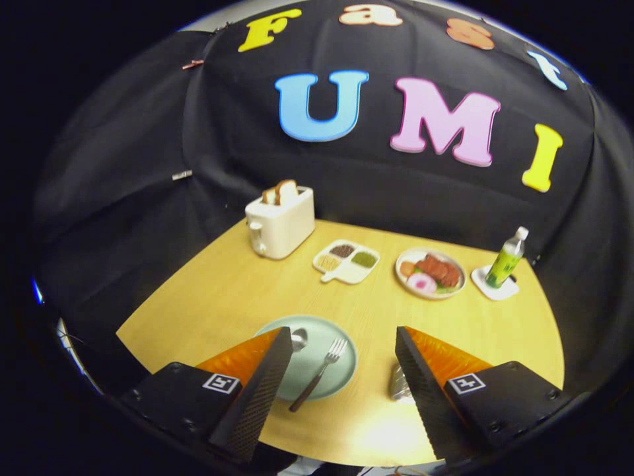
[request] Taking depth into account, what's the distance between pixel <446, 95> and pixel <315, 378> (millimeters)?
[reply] around 899 mm
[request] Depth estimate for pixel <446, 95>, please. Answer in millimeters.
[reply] around 439 mm
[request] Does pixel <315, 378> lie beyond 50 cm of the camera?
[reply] no
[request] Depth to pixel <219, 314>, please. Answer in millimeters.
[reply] around 443 mm
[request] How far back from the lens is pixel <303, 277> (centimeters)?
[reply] around 56 cm
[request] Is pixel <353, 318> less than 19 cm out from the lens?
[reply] no
